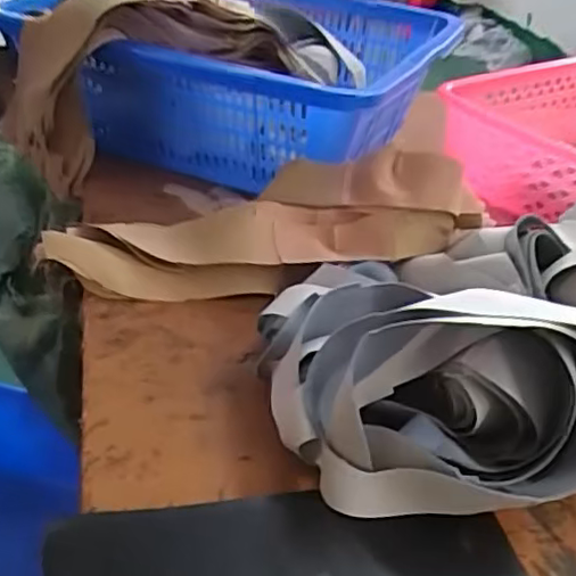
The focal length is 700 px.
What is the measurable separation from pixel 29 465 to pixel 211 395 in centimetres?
74.3

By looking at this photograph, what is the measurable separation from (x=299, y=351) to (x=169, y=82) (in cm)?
38.5

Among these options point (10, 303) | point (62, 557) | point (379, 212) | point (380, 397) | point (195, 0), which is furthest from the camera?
point (10, 303)

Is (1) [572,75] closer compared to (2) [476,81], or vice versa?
(2) [476,81]

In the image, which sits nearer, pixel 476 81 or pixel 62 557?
pixel 62 557

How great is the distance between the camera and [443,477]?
0.452 m

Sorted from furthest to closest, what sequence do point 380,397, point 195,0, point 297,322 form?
point 195,0
point 297,322
point 380,397

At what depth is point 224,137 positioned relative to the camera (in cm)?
86.0

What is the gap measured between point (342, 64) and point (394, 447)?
0.697m

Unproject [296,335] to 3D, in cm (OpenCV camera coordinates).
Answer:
(0.7, 4.1, 58.3)

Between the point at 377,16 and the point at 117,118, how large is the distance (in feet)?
1.308

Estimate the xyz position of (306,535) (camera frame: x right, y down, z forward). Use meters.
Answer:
(0.013, 0.170, 0.460)

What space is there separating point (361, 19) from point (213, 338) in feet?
1.980

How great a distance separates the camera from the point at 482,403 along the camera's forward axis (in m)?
0.510

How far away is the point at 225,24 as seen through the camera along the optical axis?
2.810 ft

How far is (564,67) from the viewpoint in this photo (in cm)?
110.6

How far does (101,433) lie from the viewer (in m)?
0.545

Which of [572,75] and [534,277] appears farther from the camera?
[572,75]

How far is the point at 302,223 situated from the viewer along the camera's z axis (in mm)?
737

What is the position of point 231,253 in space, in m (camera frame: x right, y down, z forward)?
(-0.056, -0.031, 0.710)

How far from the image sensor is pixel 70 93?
2.573 feet

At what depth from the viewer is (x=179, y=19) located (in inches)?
31.81

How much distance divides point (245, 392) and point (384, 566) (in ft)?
0.669
